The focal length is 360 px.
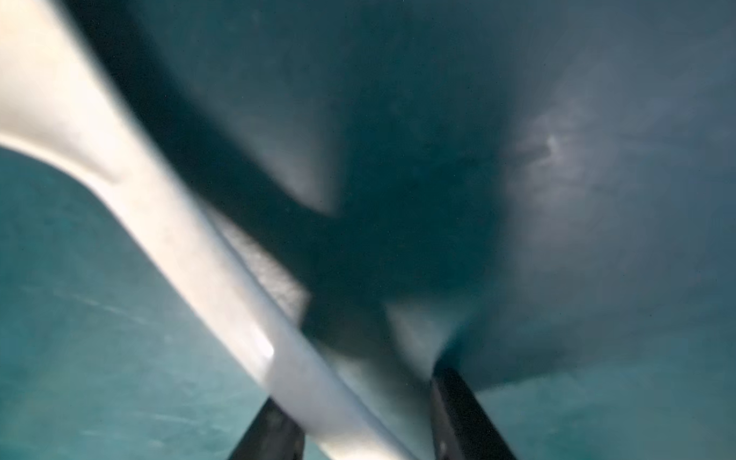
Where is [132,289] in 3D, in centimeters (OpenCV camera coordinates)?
(-5.9, 1.3, 9.0)

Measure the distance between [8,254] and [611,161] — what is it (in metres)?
0.134

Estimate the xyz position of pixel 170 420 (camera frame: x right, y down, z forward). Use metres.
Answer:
(-0.063, 0.056, 0.118)

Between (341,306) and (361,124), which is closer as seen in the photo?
(361,124)

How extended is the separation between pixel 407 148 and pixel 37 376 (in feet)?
0.430

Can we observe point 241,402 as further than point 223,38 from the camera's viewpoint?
Yes

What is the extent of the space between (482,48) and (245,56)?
0.130ft

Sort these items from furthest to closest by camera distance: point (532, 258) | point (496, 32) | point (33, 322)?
point (33, 322) > point (532, 258) > point (496, 32)

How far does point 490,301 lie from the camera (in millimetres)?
84

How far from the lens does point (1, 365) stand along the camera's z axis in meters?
0.110

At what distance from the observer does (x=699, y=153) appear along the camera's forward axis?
0.064 m

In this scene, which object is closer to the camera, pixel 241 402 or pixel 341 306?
pixel 341 306

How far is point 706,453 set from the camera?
0.348 feet

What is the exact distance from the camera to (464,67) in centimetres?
5.9

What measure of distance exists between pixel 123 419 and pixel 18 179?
0.272 feet

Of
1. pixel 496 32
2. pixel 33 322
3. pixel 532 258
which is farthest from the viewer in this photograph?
pixel 33 322

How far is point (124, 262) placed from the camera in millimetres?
86

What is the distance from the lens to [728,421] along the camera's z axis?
0.099 m

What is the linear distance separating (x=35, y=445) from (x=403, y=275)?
15.3cm

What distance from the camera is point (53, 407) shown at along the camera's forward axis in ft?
0.394

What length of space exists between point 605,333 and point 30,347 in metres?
0.154

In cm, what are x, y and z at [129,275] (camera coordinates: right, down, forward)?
(-5.8, 1.0, 8.8)

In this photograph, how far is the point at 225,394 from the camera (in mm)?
109
